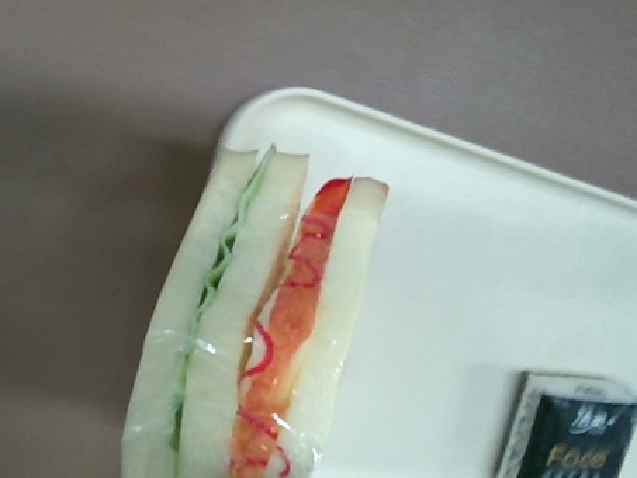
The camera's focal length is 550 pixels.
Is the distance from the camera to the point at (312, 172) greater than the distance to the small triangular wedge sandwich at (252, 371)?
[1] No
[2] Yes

2

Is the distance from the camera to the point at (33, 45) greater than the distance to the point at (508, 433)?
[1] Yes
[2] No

2

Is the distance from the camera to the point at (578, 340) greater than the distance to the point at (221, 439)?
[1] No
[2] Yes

2

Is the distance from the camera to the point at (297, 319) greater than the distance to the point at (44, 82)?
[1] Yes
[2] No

2

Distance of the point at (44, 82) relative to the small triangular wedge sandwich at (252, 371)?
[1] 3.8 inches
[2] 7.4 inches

2

